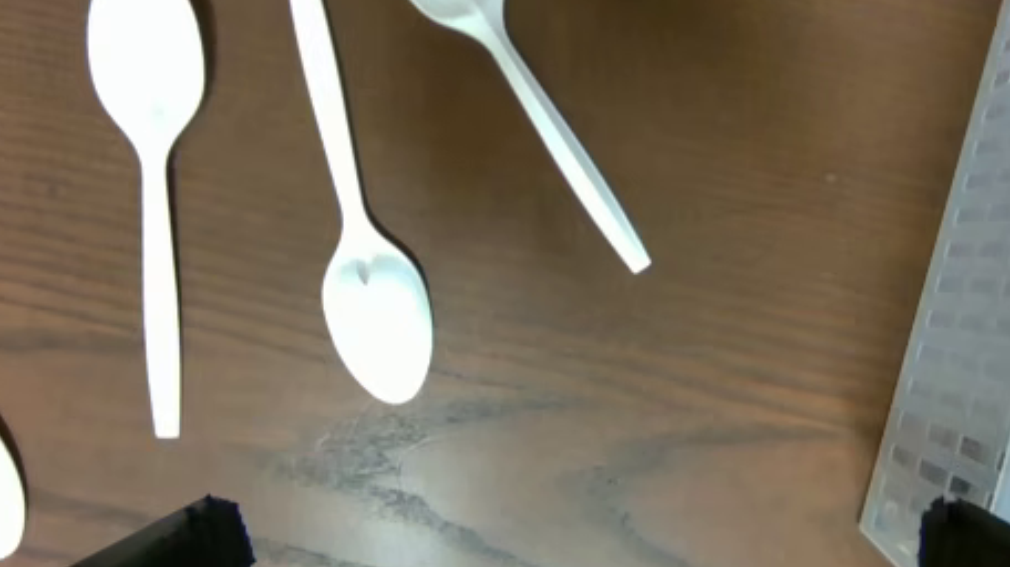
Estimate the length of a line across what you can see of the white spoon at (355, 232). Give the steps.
Actual size ≈ 13.8 cm
Edges: (295, 32), (405, 399)
Size in the image = √((405 − 295)² + (399 − 32)²) = 383 px
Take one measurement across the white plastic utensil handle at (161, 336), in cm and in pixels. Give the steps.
Actual size ≈ 10.2 cm
Edges: (153, 153), (166, 436)
Size in the image = √((166 − 153)² + (436 − 153)²) = 283 px
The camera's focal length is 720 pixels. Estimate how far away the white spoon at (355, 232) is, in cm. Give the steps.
Distance = focal length × actual size ÷ size in the image = 720 × 13.8 ÷ 383 = 25.9 cm
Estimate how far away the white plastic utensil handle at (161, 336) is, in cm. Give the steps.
Distance = focal length × actual size ÷ size in the image = 720 × 10.2 ÷ 283 = 26.0 cm
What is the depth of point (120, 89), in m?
0.247
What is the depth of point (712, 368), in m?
0.281
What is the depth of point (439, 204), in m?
0.266
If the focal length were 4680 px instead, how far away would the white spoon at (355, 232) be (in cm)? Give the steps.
Distance = focal length × actual size ÷ size in the image = 4680 × 13.8 ÷ 383 = 168.6 cm
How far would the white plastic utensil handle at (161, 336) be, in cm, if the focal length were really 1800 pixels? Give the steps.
Distance = focal length × actual size ÷ size in the image = 1800 × 10.2 ÷ 283 = 64.9 cm
